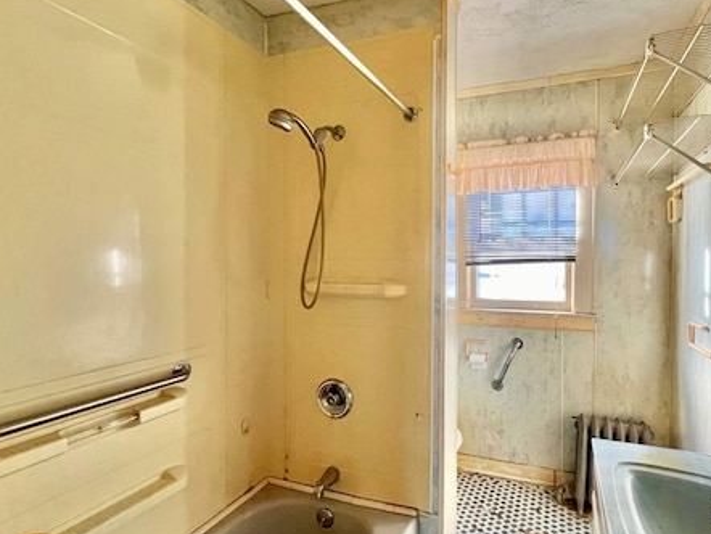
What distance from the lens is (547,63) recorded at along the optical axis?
211 centimetres

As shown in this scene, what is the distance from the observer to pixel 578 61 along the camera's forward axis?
2059 mm

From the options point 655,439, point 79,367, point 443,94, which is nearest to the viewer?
point 79,367

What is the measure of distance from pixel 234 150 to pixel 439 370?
4.02ft

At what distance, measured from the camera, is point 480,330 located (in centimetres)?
247

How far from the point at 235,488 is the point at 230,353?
573mm

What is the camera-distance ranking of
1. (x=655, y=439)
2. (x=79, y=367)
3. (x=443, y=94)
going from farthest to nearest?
1. (x=655, y=439)
2. (x=443, y=94)
3. (x=79, y=367)

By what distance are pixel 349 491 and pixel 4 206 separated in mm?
1512

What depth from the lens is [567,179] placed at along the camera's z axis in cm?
219

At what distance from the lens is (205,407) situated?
1.56 m

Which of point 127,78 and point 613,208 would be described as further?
point 613,208

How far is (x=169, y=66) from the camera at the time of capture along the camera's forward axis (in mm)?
1442

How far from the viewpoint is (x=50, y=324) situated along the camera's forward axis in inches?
45.1

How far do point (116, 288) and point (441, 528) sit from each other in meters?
1.46

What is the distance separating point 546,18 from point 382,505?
2310 millimetres

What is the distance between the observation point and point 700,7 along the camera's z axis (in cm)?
149

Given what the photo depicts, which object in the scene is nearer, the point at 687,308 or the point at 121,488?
the point at 121,488

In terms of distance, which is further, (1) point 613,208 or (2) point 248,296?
(1) point 613,208

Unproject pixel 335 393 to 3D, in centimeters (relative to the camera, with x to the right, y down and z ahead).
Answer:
(-7, 56, 172)

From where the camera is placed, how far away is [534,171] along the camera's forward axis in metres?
2.30

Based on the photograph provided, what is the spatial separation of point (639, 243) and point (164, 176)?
2405 mm

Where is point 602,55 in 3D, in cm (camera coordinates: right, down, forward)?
(140, -119, 197)

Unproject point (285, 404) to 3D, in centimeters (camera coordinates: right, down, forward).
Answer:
(-30, 64, 185)
